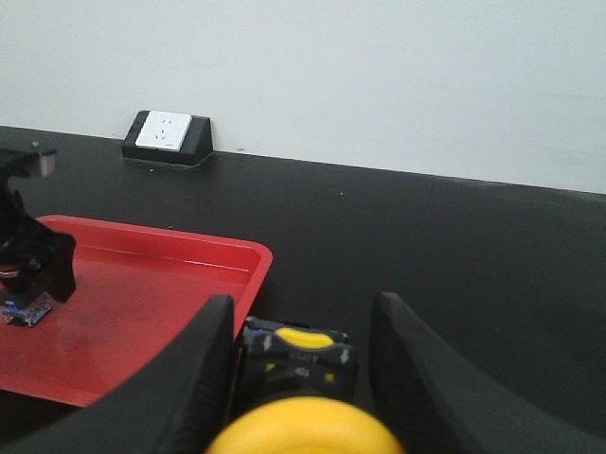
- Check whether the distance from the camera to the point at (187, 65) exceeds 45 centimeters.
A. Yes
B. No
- A.
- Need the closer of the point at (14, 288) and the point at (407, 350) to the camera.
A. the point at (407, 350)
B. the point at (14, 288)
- A.
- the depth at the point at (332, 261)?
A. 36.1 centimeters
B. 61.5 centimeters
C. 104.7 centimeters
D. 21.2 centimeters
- B.
